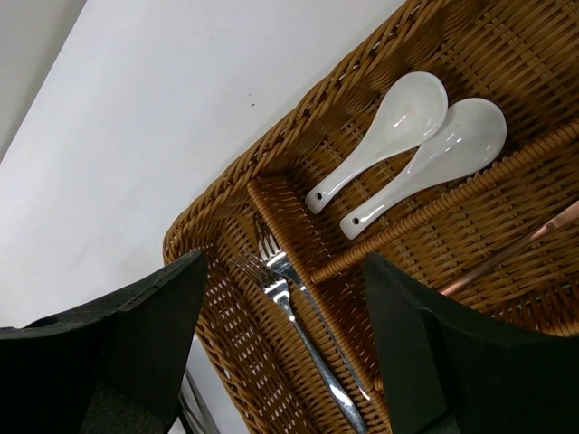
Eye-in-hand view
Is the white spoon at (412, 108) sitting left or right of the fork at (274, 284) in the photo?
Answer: right
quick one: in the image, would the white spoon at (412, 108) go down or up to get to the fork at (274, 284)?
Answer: down
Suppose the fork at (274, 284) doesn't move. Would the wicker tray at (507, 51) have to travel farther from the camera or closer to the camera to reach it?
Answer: farther
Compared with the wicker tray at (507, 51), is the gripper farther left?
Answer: yes
